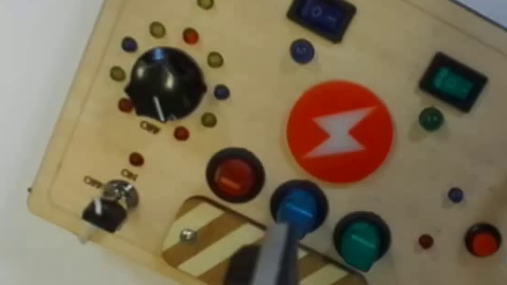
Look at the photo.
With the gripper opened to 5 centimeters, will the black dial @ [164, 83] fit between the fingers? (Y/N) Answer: Y.
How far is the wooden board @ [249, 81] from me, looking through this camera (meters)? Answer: 0.246
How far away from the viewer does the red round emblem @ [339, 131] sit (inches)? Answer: 9.8
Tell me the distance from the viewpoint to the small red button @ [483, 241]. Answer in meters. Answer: 0.256
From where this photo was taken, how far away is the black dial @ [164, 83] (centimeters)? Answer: 23.7
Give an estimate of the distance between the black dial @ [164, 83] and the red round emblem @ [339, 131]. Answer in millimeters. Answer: 64
